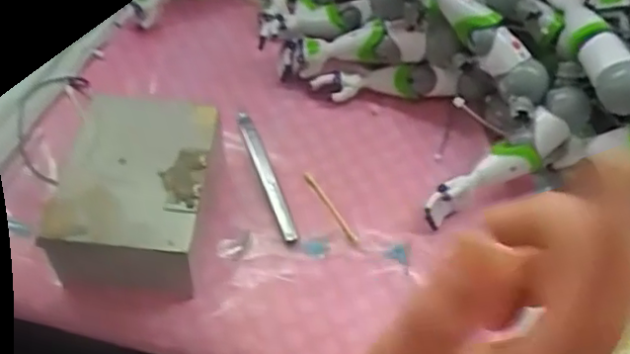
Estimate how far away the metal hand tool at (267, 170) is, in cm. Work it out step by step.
Edge pixels: (241, 112), (293, 241)
Real size across the view ≈ 10.5 cm
Size in pixels = √((293 − 241)² + (241 − 112)²) = 139 px
Focal length ≈ 670 px
Distance from the camera = focal length × real size / size in pixels = 670 × 10.5 / 139 = 50.6 cm
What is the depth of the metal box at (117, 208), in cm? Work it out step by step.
Edge pixels: (142, 97), (112, 288)
Real size across the view ≈ 13.3 cm
Size in pixels = √((142 − 112)² + (288 − 97)²) = 193 px
Distance from the camera = focal length × real size / size in pixels = 670 × 13.3 / 193 = 46.2 cm
